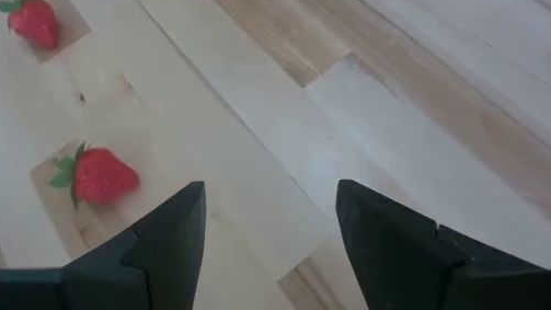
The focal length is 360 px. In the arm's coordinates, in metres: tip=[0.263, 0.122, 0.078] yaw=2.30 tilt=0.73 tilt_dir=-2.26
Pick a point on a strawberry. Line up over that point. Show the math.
Strawberry: at (98, 176)
Where the gripper would land: (282, 227)
Error right in the image ~ -0.103 m
Error up in the image ~ 0.027 m
Image right, in the arm's axes = (cos(yaw), sin(yaw)) = (cos(2.30), sin(2.30)) = (-0.666, 0.746)
Image up, in the arm's axes = (-sin(yaw), cos(yaw)) = (-0.746, -0.666)
Move = error right * image right + error up * image up = -0.103 * (-0.666, 0.746) + 0.027 * (-0.746, -0.666) = (0.048, -0.095) m
Target = tip + move = (0.263, 0.122) + (0.048, -0.095) = (0.311, 0.027) m
Length of the move = sqrt(0.048**2 + (-0.095)**2) = 0.106 m
Lined up already (within 0.02 m)? 0.106 >= 0.02, so no
